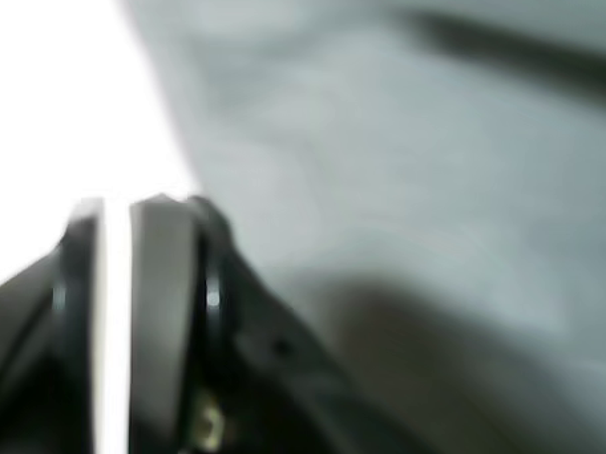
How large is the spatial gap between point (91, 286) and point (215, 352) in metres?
0.019

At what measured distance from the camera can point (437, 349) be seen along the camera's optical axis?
157 millimetres

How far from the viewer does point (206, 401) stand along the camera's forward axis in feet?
0.317

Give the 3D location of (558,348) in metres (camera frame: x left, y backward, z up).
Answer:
(-0.045, -0.143, -0.023)

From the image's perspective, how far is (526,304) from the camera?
0.478 ft

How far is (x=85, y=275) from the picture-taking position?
0.092 meters

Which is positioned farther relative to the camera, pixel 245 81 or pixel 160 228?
pixel 245 81

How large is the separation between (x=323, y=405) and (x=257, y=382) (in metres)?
0.011

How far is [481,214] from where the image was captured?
148 mm

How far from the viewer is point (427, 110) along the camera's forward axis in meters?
0.152

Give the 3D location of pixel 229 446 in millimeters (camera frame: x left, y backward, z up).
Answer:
(10, -93, -29)

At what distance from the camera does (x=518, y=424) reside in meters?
0.148

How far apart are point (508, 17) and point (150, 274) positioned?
8.3 centimetres

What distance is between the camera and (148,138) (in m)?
0.210

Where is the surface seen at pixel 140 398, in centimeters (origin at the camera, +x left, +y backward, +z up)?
(2.1, -9.1, -2.3)

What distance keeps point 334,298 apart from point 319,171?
0.095 ft

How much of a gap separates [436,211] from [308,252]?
0.111ft

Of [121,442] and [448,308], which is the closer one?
[121,442]

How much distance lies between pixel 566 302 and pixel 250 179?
0.253 feet

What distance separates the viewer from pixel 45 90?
0.814ft
